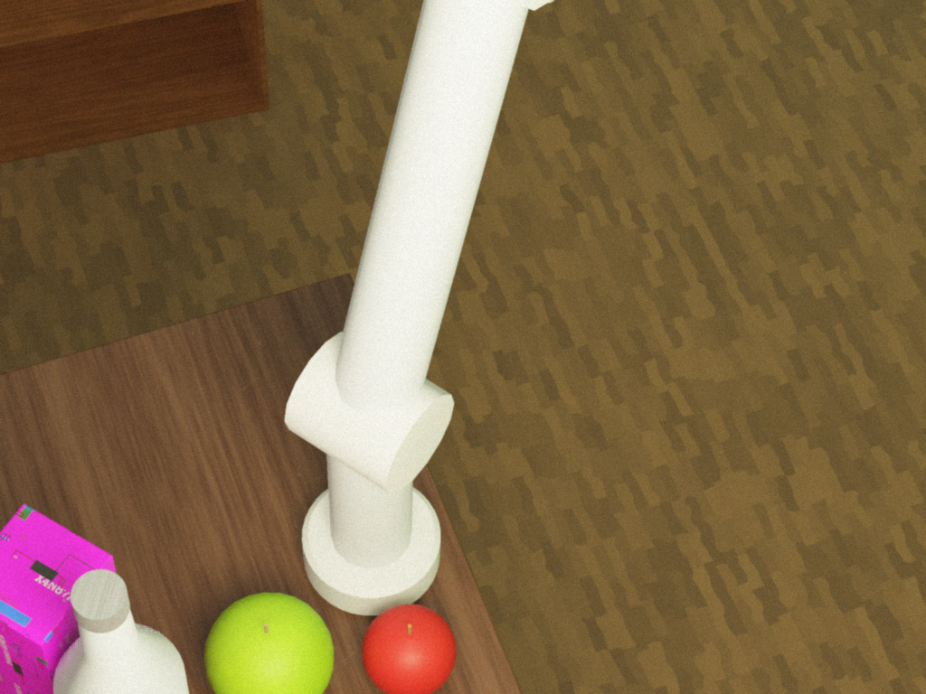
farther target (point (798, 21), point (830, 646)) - point (798, 21)
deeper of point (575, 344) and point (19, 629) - point (575, 344)
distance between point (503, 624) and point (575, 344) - 35 centimeters
